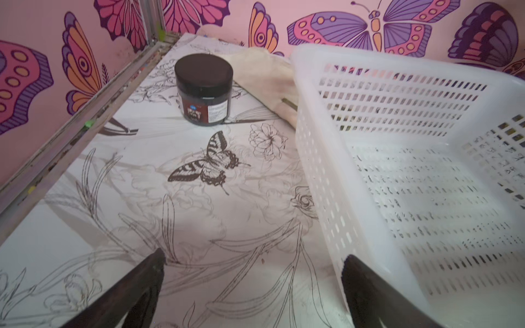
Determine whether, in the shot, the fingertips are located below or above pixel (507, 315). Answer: above
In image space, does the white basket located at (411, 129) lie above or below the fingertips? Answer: above
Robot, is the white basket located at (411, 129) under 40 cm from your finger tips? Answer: yep
